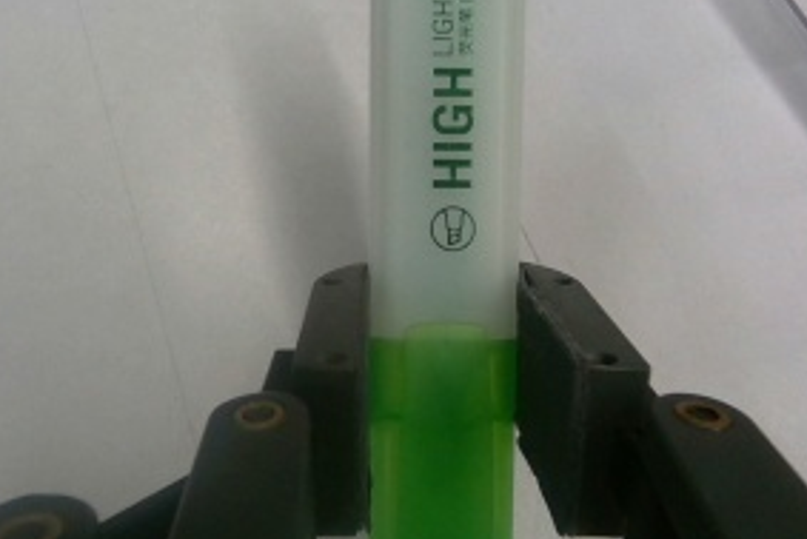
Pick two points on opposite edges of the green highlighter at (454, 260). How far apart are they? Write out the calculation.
Real size: about 2.0 cm
Endpoints: (370, 259), (516, 261)
Size in the image = sqrt((516 - 370)^2 + (261 - 259)^2) = 146 px
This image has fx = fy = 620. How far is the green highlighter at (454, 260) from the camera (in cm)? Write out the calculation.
Depth = focal length * real size / size in the image = 620 * 2.0 / 146 = 8.5 cm
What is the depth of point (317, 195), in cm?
16.1
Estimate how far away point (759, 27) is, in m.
0.19
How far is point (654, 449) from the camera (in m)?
0.07
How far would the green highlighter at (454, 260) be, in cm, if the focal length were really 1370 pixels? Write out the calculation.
Depth = focal length * real size / size in the image = 1370 * 2.0 / 146 = 18.8 cm
